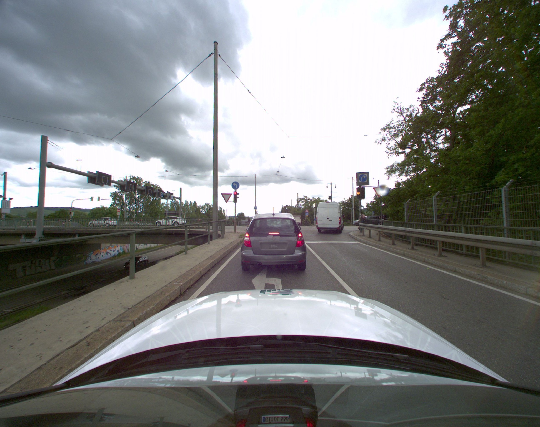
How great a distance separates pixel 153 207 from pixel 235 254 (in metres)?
82.2

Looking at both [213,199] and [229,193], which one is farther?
[229,193]

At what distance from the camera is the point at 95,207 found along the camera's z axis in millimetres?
59224

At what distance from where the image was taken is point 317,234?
15.4 metres

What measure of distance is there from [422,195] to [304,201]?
5967 centimetres

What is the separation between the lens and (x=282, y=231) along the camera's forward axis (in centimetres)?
553

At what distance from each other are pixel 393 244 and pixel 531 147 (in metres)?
6.08

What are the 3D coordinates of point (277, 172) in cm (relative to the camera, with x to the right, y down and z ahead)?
(63, -648, 3324)

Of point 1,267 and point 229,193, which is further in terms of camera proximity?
point 1,267

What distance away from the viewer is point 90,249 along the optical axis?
37375mm

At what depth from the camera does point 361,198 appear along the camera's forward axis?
50033mm

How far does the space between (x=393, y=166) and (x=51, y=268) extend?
4799 cm

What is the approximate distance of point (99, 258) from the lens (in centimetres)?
3928

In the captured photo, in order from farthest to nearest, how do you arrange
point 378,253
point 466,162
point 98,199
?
point 98,199
point 466,162
point 378,253

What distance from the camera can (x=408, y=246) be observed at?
28.0 feet

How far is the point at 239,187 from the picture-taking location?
1563 centimetres

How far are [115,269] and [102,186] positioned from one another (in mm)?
15667

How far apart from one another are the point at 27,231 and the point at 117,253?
105ft

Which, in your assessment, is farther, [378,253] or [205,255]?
[378,253]

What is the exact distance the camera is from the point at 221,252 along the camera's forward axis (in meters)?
7.14

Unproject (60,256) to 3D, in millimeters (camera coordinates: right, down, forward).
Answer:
(-33760, 6838, 31939)

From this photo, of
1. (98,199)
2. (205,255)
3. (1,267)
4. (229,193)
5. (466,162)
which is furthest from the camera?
(98,199)

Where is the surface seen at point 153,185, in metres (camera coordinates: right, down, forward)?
(-47.11, -10.46, 79.21)
